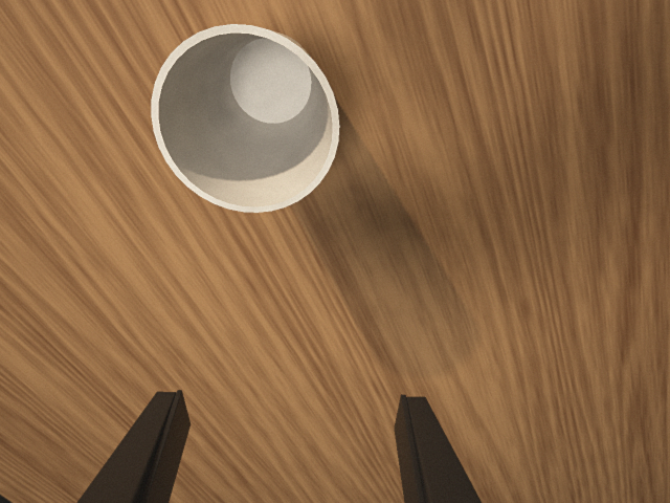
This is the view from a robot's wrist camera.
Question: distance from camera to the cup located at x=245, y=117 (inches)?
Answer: 10.8 inches.

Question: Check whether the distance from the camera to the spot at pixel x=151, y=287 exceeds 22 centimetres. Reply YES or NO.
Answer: YES.

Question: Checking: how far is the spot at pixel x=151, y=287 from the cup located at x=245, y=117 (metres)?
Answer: 0.172 metres.

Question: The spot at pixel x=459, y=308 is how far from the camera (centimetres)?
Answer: 37.3 centimetres.

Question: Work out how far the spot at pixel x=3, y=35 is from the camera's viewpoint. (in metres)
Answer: 0.254 metres.

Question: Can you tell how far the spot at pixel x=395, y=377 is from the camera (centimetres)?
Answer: 41.9 centimetres.

